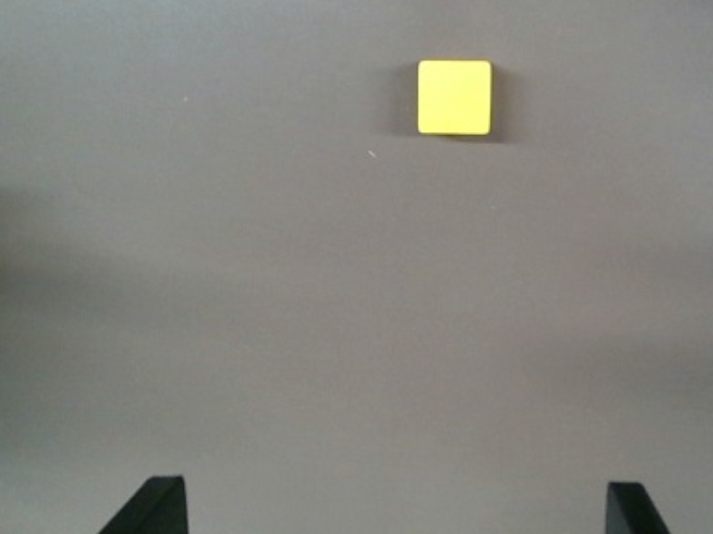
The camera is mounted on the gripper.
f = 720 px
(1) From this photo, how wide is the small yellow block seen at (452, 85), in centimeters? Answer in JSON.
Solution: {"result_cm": 4.9}
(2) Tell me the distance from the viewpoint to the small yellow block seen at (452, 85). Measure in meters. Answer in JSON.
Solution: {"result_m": 0.487}
